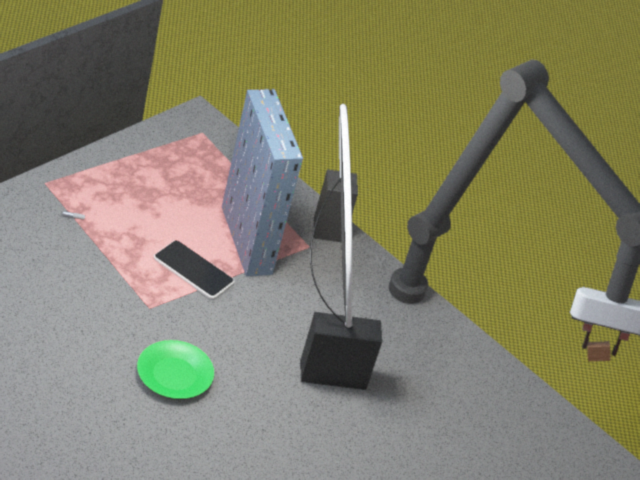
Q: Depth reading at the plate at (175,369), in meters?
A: 3.10 m
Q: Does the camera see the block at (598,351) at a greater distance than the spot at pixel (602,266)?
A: no
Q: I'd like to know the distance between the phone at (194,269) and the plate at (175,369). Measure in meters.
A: 0.27 m
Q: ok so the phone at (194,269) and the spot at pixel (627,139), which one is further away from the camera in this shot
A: the spot at pixel (627,139)
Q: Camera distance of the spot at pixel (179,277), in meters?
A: 3.28 m
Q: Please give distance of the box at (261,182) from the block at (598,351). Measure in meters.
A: 0.71 m
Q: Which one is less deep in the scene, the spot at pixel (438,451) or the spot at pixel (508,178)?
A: the spot at pixel (438,451)
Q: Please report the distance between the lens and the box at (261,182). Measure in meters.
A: 3.20 m
